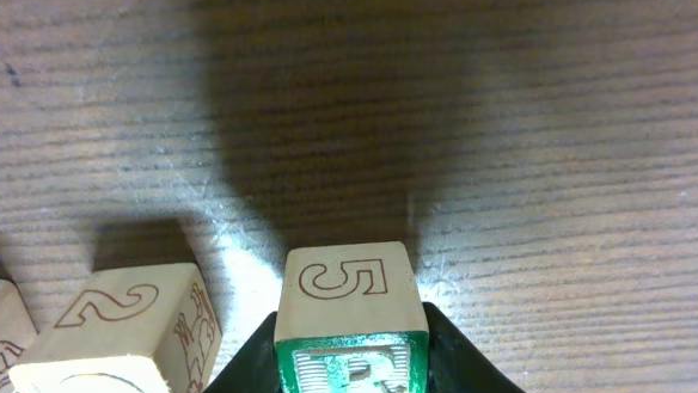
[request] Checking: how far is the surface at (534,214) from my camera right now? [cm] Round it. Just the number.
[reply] 10
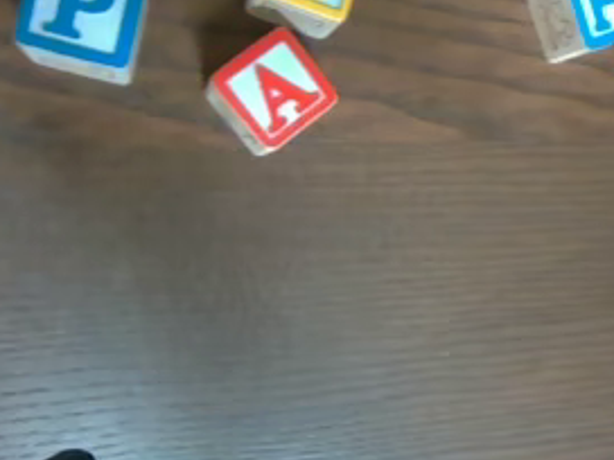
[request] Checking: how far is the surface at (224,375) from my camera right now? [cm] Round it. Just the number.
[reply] 27
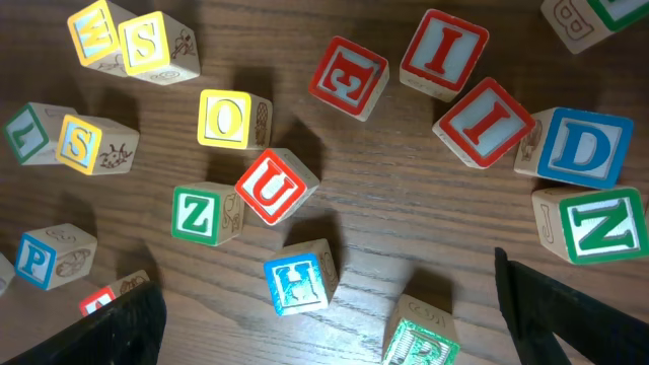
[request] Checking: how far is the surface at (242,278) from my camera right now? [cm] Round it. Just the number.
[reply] 21
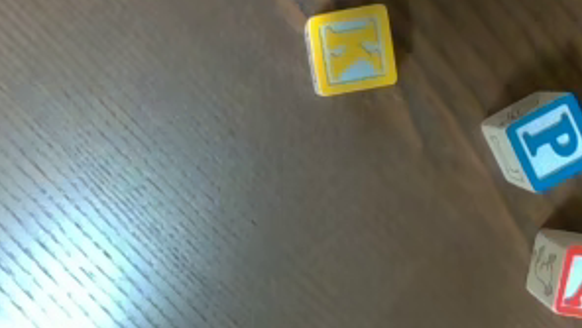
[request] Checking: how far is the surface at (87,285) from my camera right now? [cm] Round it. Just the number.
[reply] 28
